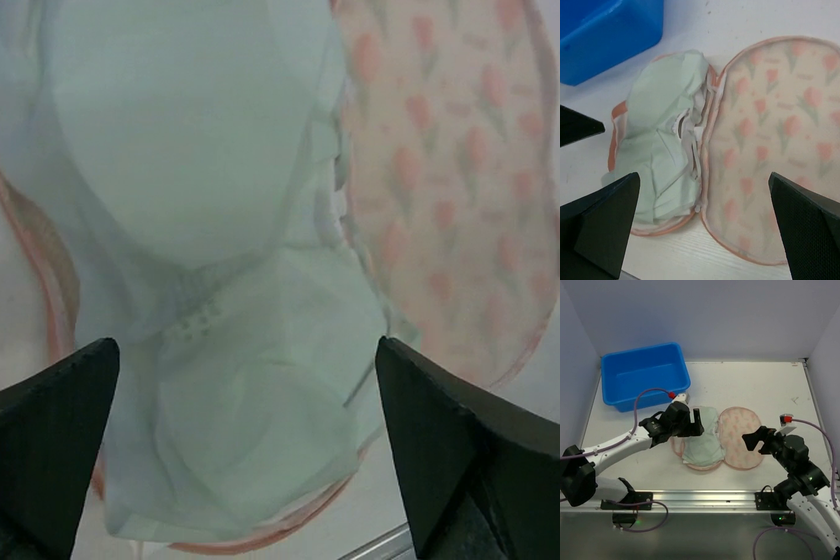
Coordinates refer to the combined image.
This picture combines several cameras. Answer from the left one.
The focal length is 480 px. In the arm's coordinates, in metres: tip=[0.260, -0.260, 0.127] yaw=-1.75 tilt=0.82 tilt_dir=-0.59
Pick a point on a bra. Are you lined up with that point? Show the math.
Bra: pixel (199, 215)
Spot straight below the gripper: (197, 306)
Offset right in the picture: about 0.001 m
Offset up in the picture: about 0.041 m
Picture right, in the arm's axes = (cos(yaw), sin(yaw)) = (cos(-1.75), sin(-1.75)) = (-0.178, -0.984)
Picture up, in the arm's axes = (-sin(yaw), cos(yaw)) = (0.984, -0.178)
Move = offset right * picture right + offset up * picture up = 0.001 * (-0.178, -0.984) + 0.041 * (0.984, -0.178) = (0.040, -0.008) m
New position = tip + move = (0.260, -0.260) + (0.040, -0.008) = (0.300, -0.268) m
Distance to move = sqrt(0.040^2 + (-0.008)^2) = 0.041 m
Lined up (within 0.02 m)? 0.041 >= 0.02, so no
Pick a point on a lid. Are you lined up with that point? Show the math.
Lid: pixel (445, 178)
Spot straight below the gripper: (197, 306)
Offset right in the picture: about 0.182 m
Offset up in the picture: about 0.066 m
Picture right, in the arm's axes = (cos(yaw), sin(yaw)) = (cos(-1.75), sin(-1.75)) = (-0.178, -0.984)
Picture up, in the arm's axes = (-sin(yaw), cos(yaw)) = (0.984, -0.178)
Move = offset right * picture right + offset up * picture up = 0.182 * (-0.178, -0.984) + 0.066 * (0.984, -0.178) = (0.033, -0.191) m
New position = tip + move = (0.260, -0.260) + (0.033, -0.191) = (0.293, -0.451) m
Distance to move = sqrt(0.033^2 + (-0.191)^2) = 0.194 m
Lined up (within 0.02 m)? 0.194 >= 0.02, so no
